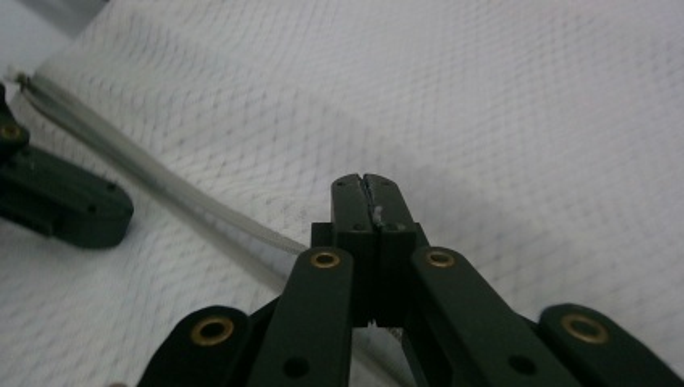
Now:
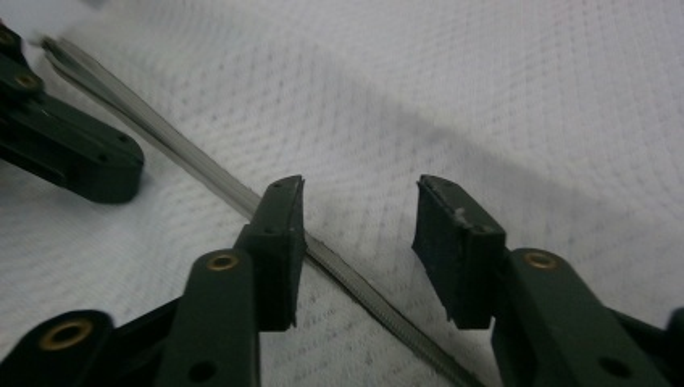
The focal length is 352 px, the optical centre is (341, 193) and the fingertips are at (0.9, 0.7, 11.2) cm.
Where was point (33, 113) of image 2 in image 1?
[19, 167]
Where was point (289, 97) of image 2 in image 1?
[271, 128]
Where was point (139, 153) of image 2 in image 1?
[128, 202]
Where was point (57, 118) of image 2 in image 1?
[44, 171]
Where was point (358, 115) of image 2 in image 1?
[341, 147]
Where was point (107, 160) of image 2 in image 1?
[96, 211]
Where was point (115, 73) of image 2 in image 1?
[94, 109]
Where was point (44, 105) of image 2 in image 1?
[29, 157]
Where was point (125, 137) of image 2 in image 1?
[113, 186]
